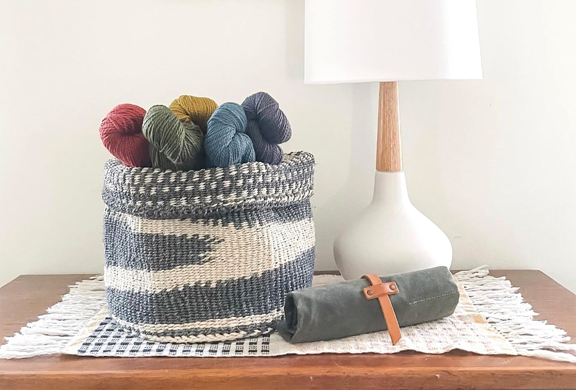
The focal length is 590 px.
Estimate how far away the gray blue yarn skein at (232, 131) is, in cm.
75.7
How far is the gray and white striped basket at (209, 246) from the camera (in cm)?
77.5
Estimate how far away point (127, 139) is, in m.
0.774
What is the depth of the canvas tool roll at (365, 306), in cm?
78.3
